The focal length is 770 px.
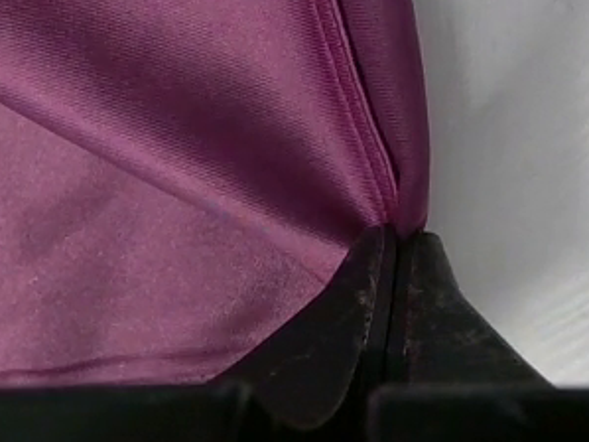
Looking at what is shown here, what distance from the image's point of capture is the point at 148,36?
0.142m

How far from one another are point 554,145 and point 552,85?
0.012 m

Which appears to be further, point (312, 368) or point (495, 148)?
point (495, 148)

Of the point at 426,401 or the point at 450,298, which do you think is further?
the point at 450,298

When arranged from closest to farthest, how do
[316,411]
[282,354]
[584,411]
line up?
[584,411] < [316,411] < [282,354]

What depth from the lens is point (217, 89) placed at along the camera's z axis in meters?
0.143

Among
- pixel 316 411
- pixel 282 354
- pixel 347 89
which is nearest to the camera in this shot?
pixel 316 411

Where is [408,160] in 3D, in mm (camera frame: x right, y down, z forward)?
(22, -11, 144)

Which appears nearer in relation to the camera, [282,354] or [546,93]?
[282,354]

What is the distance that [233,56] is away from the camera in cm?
14.0

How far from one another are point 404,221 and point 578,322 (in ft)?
0.153

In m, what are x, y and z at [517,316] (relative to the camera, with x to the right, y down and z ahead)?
(0.048, 0.021, 0.163)

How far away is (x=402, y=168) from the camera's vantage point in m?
0.144

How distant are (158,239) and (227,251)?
0.014 metres

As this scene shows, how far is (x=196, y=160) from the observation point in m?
0.149

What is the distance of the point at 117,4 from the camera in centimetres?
14.1

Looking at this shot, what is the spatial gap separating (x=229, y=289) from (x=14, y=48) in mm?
62

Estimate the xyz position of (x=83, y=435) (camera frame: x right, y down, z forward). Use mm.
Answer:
(-9, 9, 35)

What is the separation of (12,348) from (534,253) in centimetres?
11.9

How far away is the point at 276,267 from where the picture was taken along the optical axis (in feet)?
0.531

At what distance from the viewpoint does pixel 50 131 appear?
157mm

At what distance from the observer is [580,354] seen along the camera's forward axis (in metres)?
0.164
